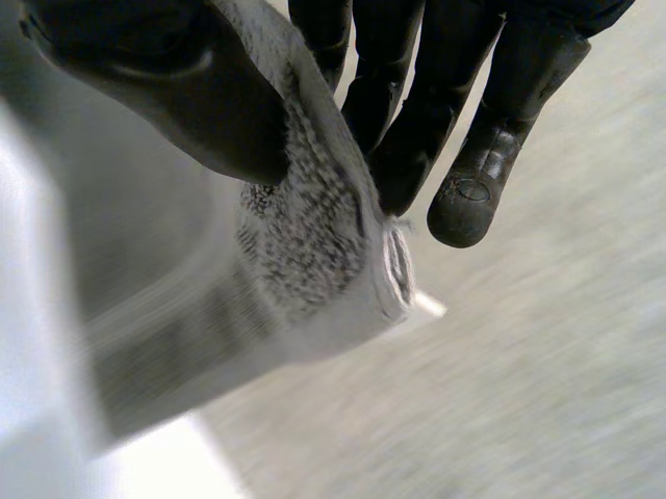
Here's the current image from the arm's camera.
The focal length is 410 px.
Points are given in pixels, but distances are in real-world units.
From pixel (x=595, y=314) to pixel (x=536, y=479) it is 0.248 metres.
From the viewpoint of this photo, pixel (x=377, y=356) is 0.597 metres away.
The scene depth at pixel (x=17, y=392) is 0.406 metres.
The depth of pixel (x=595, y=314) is 0.562 metres.
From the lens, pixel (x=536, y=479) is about 0.574 metres away.
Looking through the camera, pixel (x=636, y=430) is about 0.560 metres away.
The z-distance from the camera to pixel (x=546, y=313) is 0.569 metres.
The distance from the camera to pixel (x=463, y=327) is 0.584 metres.
